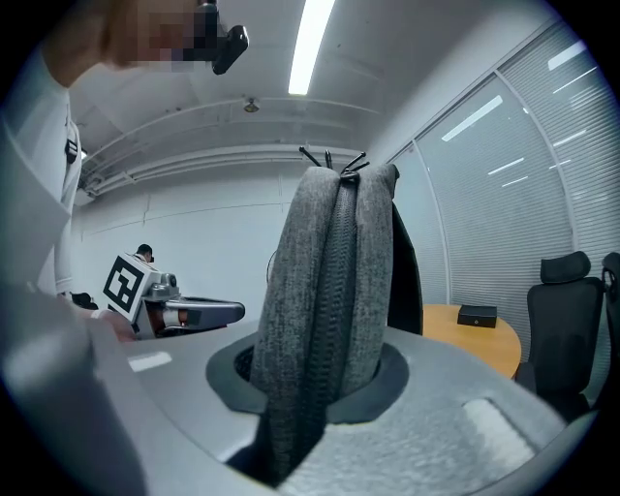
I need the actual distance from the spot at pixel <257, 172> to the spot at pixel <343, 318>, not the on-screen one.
Straight line: 2.512 m.
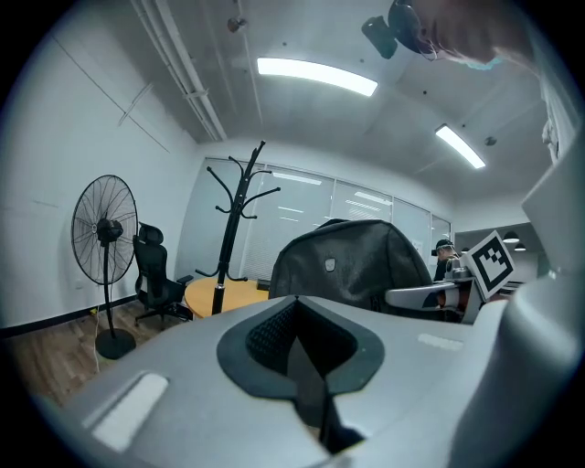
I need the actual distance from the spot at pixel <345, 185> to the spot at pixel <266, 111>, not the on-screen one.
Straight line: 1.738 m.
